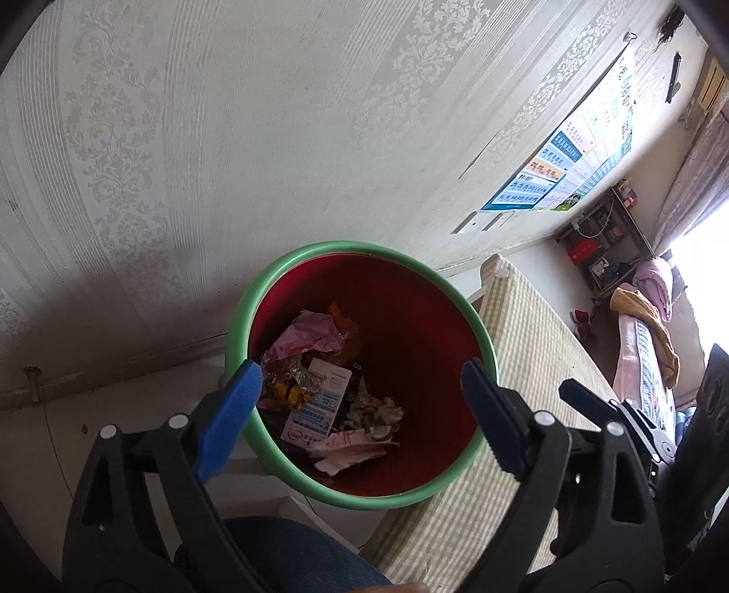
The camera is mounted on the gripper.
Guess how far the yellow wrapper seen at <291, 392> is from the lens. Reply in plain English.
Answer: Looks like 11.4 inches.
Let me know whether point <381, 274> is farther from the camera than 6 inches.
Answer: yes
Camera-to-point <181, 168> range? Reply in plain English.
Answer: 7.5 inches or so.
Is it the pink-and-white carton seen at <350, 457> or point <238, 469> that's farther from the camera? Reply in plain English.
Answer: Point <238, 469> is the farther one.
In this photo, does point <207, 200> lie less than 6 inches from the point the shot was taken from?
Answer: no
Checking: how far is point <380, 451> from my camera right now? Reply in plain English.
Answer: About 11.4 inches.
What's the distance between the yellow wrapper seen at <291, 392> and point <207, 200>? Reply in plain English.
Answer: Roughly 8.8 inches in a straight line.
